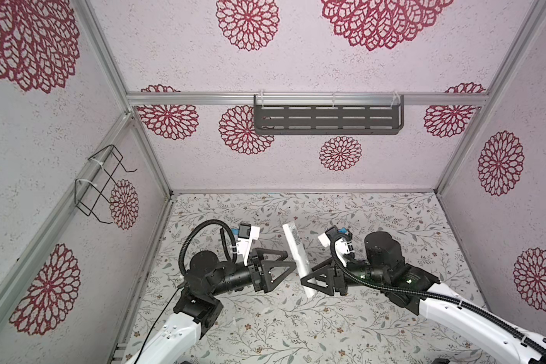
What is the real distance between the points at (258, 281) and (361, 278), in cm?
22.2
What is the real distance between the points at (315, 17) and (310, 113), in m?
0.263
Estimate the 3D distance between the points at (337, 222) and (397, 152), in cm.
36.7
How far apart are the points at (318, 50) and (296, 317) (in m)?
0.807
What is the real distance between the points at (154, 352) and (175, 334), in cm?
4.6
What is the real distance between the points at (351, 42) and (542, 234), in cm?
75.5
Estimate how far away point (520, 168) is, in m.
0.854
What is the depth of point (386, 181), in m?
1.263
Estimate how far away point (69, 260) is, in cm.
73.2
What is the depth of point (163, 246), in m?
1.064
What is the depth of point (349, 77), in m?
0.911
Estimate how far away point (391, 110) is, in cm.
95.7
